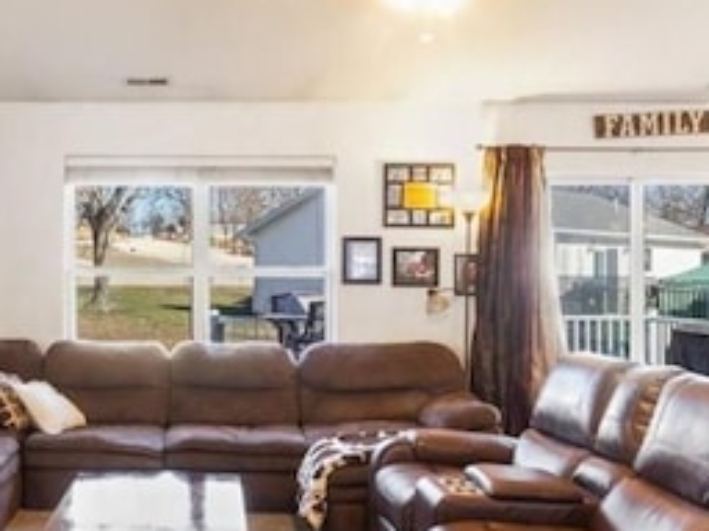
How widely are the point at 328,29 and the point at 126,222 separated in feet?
6.46

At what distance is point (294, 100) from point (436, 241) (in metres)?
1.34

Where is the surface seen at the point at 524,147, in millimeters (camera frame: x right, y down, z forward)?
(1058, -773, 5626)

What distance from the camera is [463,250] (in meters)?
5.60

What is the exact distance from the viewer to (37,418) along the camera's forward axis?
4235mm

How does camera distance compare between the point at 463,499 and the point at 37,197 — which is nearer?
the point at 463,499

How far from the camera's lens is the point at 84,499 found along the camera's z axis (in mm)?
3076

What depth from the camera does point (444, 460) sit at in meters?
3.75

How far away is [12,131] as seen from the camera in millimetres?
5099

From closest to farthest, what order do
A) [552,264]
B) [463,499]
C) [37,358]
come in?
[463,499] → [37,358] → [552,264]

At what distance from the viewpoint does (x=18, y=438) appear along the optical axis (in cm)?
412

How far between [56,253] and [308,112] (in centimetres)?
195

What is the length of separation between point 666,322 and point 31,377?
14.2 feet

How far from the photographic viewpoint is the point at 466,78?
529cm

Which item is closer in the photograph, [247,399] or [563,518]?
[563,518]

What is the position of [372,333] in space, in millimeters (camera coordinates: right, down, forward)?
(79, 458, 5548)

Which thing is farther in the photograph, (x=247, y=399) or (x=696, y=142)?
(x=696, y=142)

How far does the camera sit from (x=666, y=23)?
477 centimetres

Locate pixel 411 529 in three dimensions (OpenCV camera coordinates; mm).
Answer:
(195, 1039, 3264)

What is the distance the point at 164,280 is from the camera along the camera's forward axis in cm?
550

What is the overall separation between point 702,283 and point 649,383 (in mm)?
3192

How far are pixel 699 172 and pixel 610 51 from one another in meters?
1.36

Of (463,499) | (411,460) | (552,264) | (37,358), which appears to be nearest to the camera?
(463,499)
